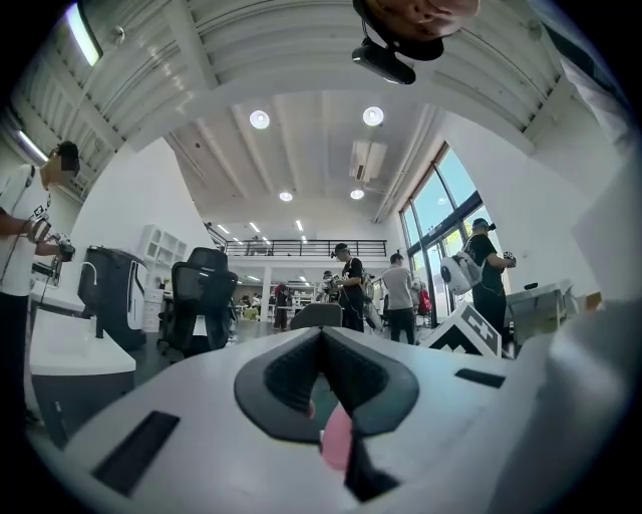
Query: Could you check if the point at (404,246) is closer to the camera than 8 meters? Return a boolean.
Result: true
Query: Distance of the point at (245,197) relative to the point at (404,246) (metres)? Leave out the unit.
Result: 8.13
Query: The point at (285,189) vs the point at (194,212), which is nearer the lens?
Result: point at (194,212)
Query: How far away from the viewer does the point at (245,197) sit (metres)? Leave out the unit.
Result: 7.47
